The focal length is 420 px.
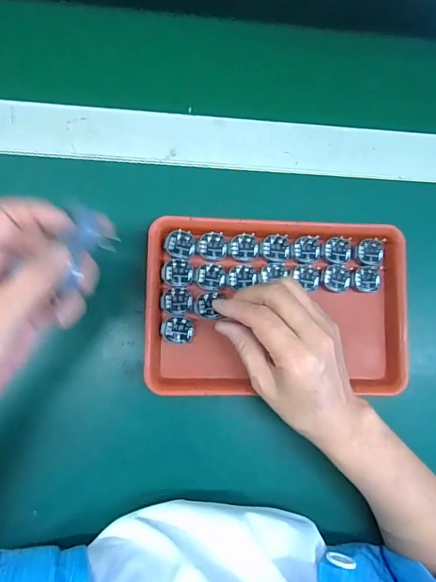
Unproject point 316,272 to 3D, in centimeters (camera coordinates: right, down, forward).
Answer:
(9.3, -1.7, 39.1)

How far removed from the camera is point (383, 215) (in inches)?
18.54

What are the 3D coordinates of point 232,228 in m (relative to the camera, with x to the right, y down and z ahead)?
(0.013, -0.057, 0.381)

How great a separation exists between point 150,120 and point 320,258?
20.8 centimetres

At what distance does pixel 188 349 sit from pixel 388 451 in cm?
18.4

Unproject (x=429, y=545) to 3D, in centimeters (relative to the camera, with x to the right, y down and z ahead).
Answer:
(16.5, 19.9, 32.5)

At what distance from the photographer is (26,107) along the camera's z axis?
388mm

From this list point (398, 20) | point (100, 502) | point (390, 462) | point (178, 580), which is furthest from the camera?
point (398, 20)

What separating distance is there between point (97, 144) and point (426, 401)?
15.86 inches

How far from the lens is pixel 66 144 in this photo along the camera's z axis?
387 mm

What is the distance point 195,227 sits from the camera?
0.378 meters

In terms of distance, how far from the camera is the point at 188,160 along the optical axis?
0.402 metres

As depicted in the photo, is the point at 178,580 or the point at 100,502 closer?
the point at 178,580

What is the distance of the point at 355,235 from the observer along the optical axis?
0.388m

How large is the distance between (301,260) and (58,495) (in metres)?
0.310

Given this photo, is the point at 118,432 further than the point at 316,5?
No

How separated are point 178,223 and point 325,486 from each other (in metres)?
0.274

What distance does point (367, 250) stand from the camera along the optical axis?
396 millimetres

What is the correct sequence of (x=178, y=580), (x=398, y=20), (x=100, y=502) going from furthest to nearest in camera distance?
(x=398, y=20) → (x=100, y=502) → (x=178, y=580)

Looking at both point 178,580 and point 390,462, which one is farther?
point 390,462

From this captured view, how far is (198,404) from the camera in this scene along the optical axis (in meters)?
0.425

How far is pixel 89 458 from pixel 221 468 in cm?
12.8

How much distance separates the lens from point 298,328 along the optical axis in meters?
0.300
